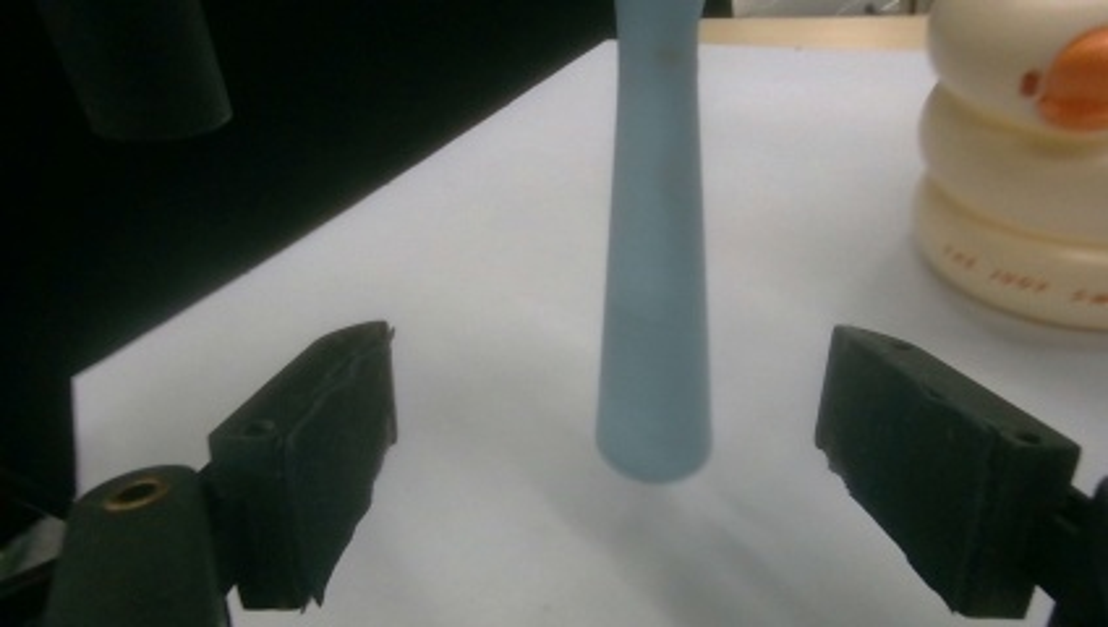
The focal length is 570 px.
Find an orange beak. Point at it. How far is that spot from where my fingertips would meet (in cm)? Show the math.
Where the fingertips would meet: at (598, 346), depth ≈ 11.2 cm
Orange beak: at (1077, 79), depth ≈ 13.1 cm
Forward = object depth - fingertip depth = 13.1 - 11.2 = 1.9 cm
Right of the fingertips ≈ 11.2 cm
Down from the fingertips ≈ -6.1 cm
Straight-line distance = sqrt(forward^2 + right^2 + down^2) = sqrt(1.9^2 + 11.2^2 + (-6.1)^2) = 12.9 cm
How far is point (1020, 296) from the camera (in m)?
0.176
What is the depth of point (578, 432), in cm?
21.4
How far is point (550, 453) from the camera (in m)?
0.211
